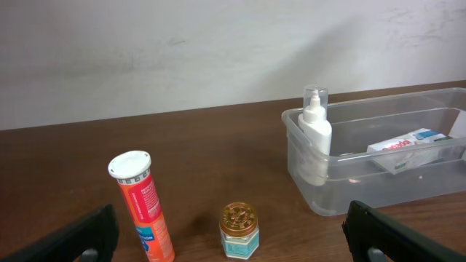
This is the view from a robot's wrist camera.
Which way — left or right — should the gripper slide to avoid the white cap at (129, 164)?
right

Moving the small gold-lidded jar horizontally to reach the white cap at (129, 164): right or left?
left

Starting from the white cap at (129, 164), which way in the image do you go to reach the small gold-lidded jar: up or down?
down

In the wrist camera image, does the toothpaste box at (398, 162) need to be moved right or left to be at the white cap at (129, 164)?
left

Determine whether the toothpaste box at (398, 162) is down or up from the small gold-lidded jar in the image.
up

